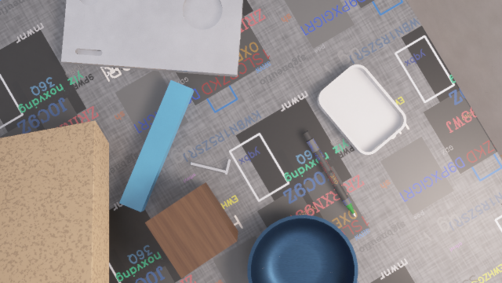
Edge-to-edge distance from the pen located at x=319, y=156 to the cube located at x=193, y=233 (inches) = 3.8 inches
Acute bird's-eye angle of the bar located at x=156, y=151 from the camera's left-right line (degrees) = 68°
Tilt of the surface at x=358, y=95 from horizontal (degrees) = 0°
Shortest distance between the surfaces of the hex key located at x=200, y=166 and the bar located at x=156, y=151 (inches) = 0.9 inches
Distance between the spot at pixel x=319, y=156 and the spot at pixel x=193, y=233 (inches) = 5.3 inches
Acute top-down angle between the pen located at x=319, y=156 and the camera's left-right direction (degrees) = 59°
